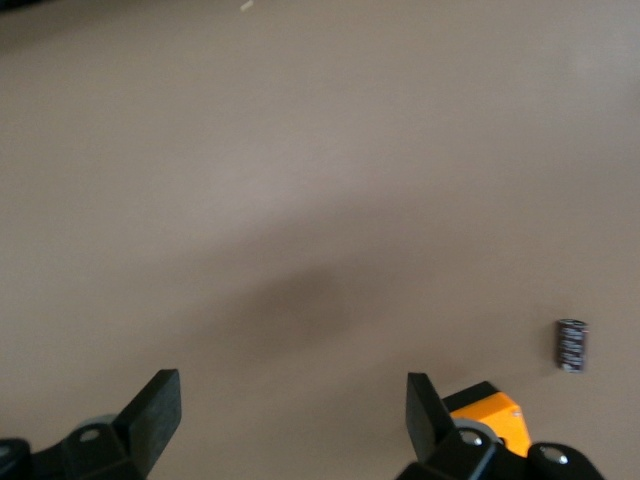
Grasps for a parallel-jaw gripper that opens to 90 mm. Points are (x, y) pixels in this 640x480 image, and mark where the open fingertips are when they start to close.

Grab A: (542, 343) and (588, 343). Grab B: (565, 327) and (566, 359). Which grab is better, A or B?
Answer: A

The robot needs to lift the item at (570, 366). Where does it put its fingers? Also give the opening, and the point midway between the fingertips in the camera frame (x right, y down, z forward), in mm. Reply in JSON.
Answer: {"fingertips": [[563, 374], [569, 312]], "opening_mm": 82, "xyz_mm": [316, 132, 496]}

